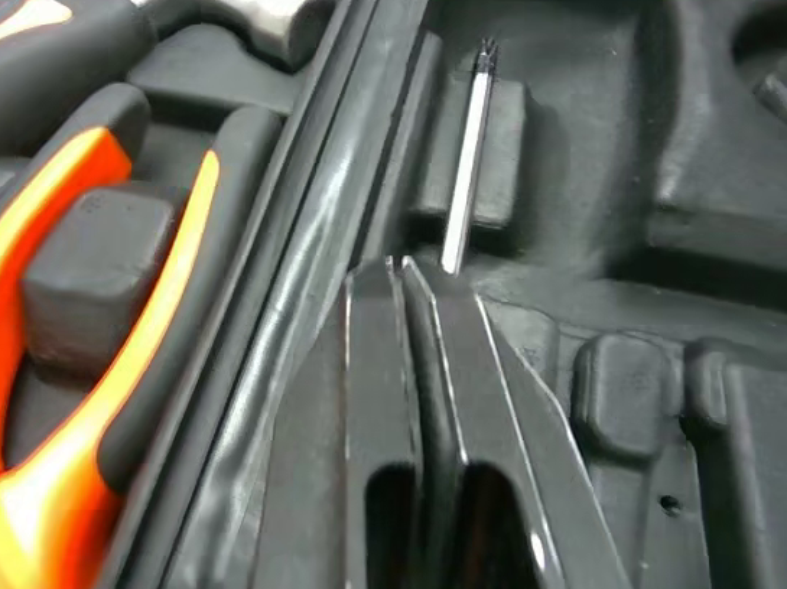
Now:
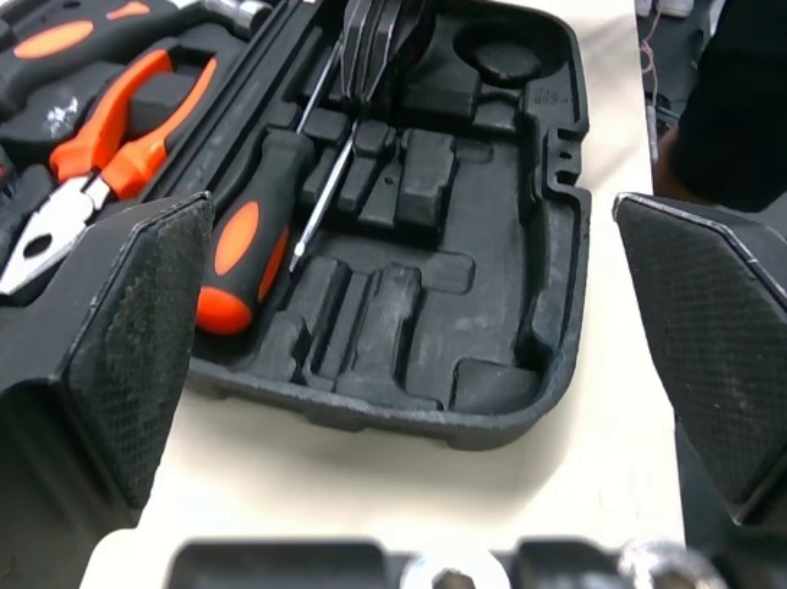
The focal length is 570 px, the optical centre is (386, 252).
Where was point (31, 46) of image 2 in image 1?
out of view
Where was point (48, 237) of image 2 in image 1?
out of view
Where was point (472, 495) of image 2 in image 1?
out of view
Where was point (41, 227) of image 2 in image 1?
out of view
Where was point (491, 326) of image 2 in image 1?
out of view
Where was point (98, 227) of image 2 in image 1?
moved
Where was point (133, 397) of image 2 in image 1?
on the gripper
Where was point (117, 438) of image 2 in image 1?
on the gripper
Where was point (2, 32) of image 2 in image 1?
out of view
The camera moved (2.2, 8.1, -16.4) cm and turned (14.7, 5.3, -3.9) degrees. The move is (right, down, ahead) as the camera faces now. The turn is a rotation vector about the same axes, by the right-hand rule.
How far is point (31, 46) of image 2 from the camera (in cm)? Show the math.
In image 1: out of view, so can't triangulate
Depth by eye ≈ 25.2 cm
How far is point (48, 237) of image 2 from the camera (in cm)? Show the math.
In image 1: out of view, so can't triangulate
Depth by eye ≈ 20.2 cm
